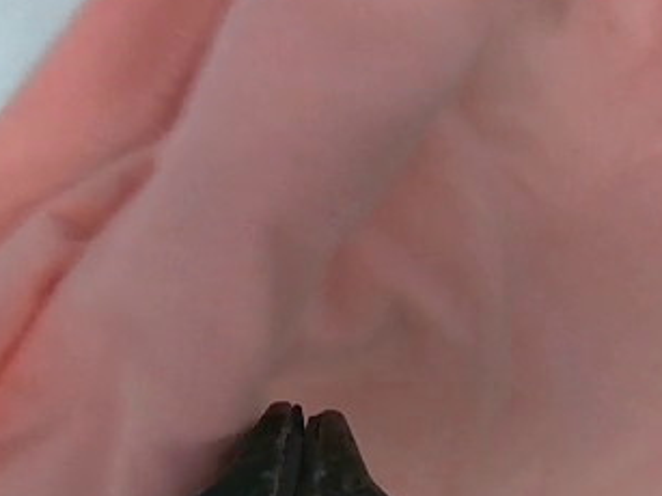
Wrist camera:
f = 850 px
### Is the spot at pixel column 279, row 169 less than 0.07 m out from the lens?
No

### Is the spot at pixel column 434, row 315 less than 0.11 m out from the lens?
No

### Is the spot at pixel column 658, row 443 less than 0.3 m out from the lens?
Yes

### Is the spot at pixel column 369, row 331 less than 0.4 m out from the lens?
Yes

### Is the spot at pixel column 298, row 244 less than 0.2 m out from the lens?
Yes

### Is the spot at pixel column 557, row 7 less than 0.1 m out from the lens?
No

